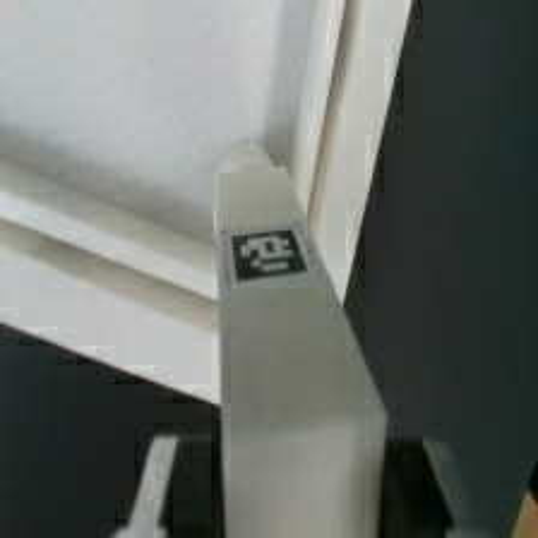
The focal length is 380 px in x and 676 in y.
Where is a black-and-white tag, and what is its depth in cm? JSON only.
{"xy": [265, 255], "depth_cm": 11.2}
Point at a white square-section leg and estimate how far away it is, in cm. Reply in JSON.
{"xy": [294, 385], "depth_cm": 7.6}
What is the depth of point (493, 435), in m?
0.249
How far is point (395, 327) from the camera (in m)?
0.224
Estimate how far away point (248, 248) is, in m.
0.116
